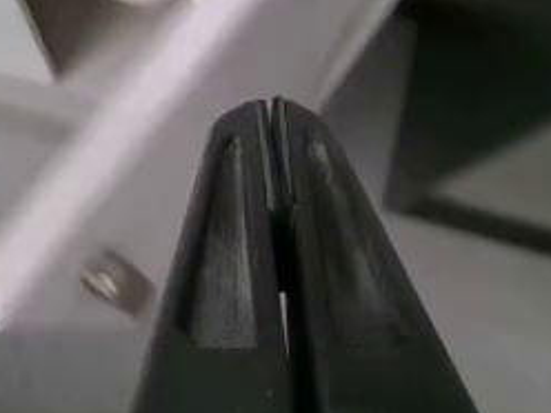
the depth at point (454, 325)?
Close to 41.3 inches.
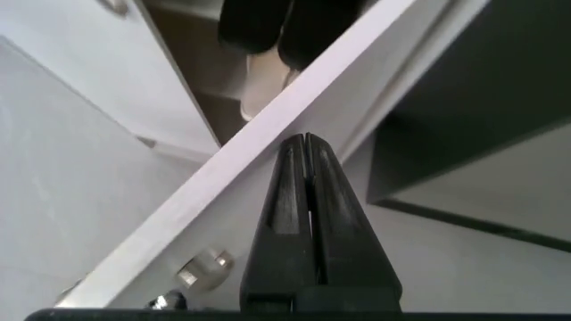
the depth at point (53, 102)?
Close to 38.1 inches.
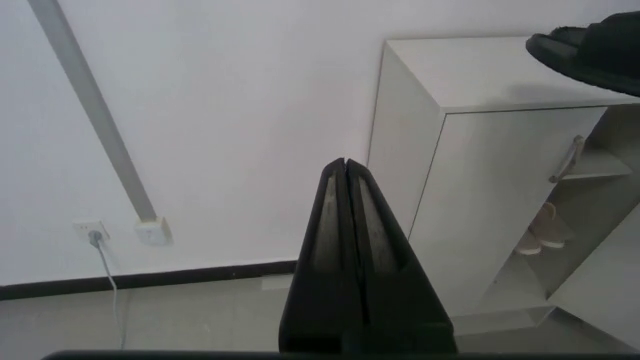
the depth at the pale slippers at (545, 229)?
Close to 32.3 inches.
